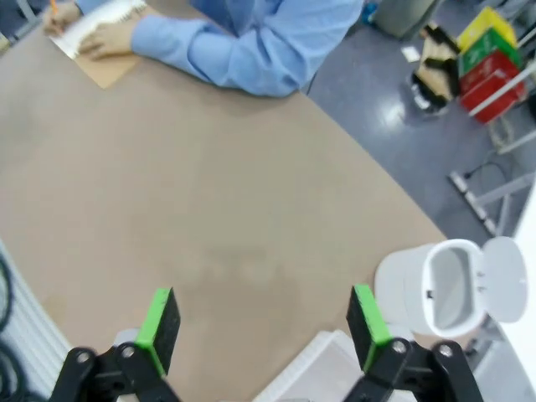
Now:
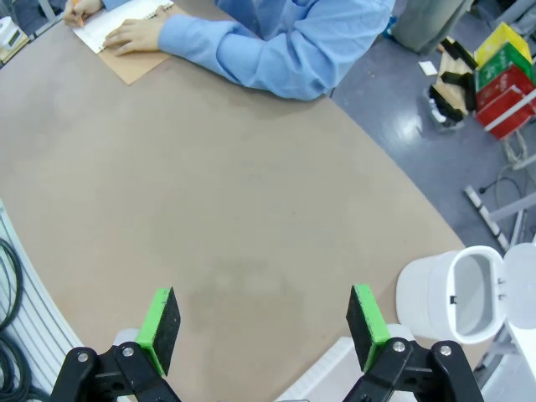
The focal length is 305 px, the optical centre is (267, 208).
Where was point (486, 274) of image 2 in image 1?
[465, 266]
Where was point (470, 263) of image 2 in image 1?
[448, 255]
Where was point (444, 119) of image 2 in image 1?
[427, 105]
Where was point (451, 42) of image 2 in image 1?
[433, 28]
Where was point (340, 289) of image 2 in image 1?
[318, 284]
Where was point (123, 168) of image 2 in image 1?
[101, 174]
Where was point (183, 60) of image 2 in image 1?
[156, 62]
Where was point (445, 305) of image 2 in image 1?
[421, 299]
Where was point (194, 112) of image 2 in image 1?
[168, 114]
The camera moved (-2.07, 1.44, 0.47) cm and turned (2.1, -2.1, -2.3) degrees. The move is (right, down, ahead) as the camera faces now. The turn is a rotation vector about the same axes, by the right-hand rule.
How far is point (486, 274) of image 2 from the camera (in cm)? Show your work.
Match in image 1: (465, 266)
Lens distortion: too large to triangulate
Depth by eye ≈ 37.5 cm
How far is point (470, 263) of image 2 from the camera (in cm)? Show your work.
Match in image 1: (448, 255)
Lens distortion: too large to triangulate
Depth by eye ≈ 40.2 cm
